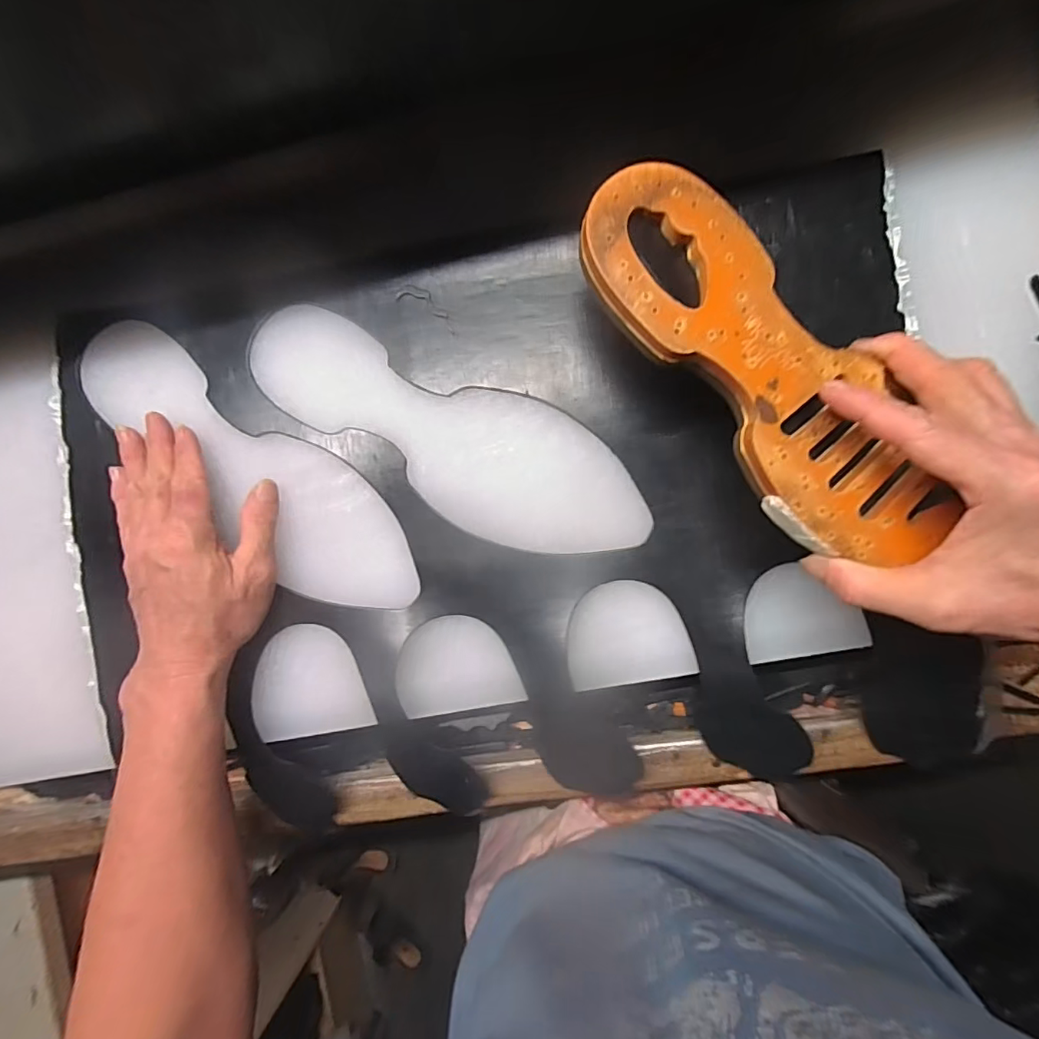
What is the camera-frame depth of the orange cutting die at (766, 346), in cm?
26.2
